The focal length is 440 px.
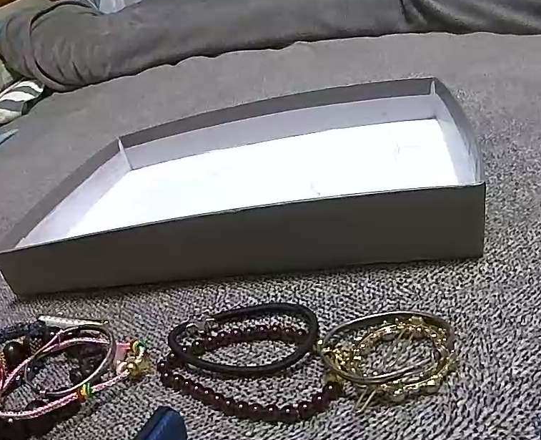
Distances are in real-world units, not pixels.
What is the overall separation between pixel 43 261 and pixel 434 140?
0.27 meters

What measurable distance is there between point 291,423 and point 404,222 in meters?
0.09

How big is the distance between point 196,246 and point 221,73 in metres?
0.54

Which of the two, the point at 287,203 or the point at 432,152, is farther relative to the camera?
the point at 432,152

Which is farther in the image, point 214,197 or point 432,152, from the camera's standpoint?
point 214,197

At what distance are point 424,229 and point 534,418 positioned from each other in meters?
0.09

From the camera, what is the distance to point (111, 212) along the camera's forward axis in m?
0.34

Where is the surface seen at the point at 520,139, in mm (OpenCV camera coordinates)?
(174, -64, 275)

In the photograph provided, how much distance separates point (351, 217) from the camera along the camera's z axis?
0.18 metres

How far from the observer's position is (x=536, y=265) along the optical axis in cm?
16.4

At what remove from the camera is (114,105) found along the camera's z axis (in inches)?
28.03

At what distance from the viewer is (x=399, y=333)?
15.5 centimetres

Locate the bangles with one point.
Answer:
(393, 358)

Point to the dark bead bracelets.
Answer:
[243,368]

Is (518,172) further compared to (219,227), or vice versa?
(518,172)

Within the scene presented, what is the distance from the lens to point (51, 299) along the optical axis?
0.25 metres

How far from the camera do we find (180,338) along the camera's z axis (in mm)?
187

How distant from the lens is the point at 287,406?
0.14 metres

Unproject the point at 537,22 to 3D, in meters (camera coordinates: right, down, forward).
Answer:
(0.428, -0.361, 0.600)
